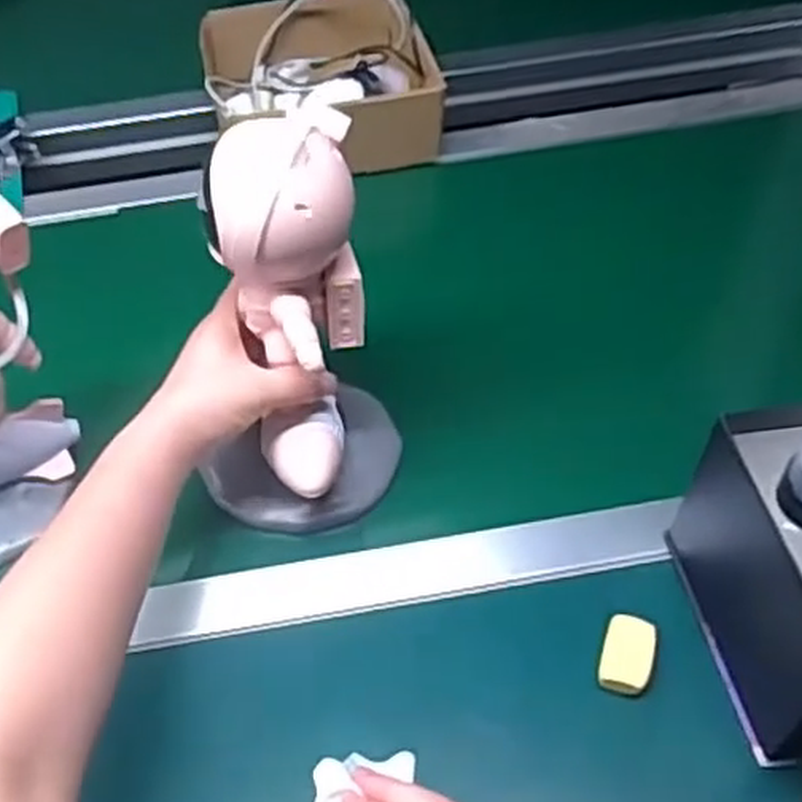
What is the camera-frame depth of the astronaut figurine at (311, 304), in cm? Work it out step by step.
Edges: (260, 115), (312, 531)
Actual span across the view ≈ 24.5 cm
Span in the image = √((312 − 260)² + (531 − 115)²) = 419 px
Focal length ≈ 940 px
Depth = focal length × actual span ÷ span in the image = 940 × 24.5 ÷ 419 = 55.0 cm
